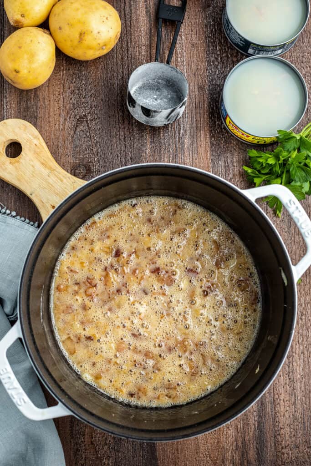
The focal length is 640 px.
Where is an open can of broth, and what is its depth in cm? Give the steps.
Location: (263, 98)
Opposite edges: (232, 134), (292, 65)
Span in pixels = sqrt((292 - 232)^2 + (134 - 65)^2) = 91 px
Actual span: about 8.2 cm
Distance = focal length * actual span / span in pixels = 640 * 8.2 / 91 = 57.7 cm
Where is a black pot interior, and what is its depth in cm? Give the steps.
Location: (254, 362)
Opposite edges: (63, 403), (254, 205)
Span in pixels = sqrt((254 - 63)^2 + (403 - 205)^2) = 275 px
Actual span: about 22.8 cm
Distance = focal length * actual span / span in pixels = 640 * 22.8 / 275 = 53.1 cm
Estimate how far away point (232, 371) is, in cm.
55.1
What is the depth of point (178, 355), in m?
0.548
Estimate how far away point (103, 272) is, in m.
0.556
